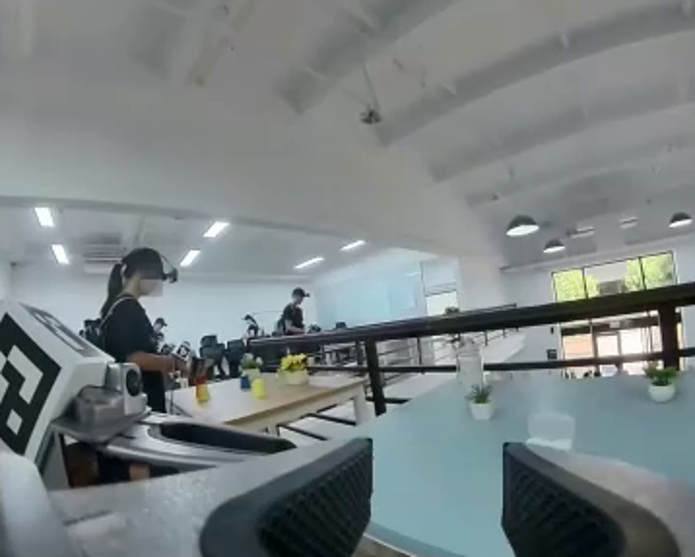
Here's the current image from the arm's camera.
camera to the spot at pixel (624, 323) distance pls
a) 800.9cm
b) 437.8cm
b

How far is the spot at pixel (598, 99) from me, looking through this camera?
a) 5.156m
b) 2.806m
b

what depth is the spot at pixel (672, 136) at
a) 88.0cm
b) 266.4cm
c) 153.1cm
b

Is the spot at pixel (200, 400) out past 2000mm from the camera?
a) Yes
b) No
b

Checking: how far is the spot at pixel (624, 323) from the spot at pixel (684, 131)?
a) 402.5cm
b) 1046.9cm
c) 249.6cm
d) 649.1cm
a

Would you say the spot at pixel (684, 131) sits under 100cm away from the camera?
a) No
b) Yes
a

